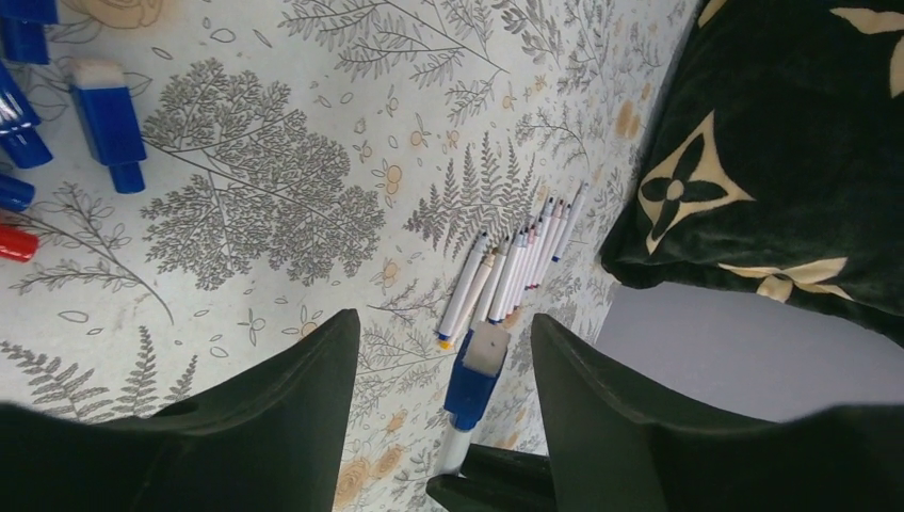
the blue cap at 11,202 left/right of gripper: left
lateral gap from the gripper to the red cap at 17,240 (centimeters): left 12.6
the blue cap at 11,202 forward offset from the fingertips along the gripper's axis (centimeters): 1.4
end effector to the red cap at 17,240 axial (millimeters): 9
